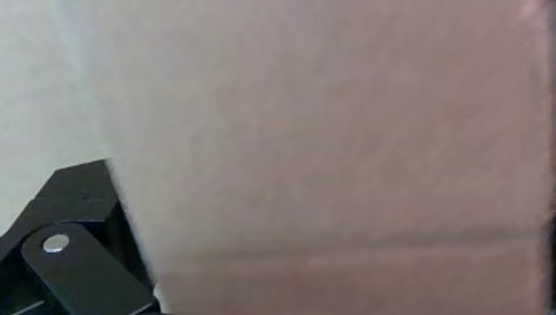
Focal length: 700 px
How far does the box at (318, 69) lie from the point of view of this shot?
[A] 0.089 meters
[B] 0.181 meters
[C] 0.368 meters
A
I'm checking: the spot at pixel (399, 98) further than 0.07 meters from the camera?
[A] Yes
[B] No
A
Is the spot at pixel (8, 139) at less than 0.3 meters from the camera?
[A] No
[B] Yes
B
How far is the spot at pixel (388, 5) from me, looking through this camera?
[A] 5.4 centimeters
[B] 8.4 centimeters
B
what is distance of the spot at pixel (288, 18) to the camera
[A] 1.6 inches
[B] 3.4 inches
B
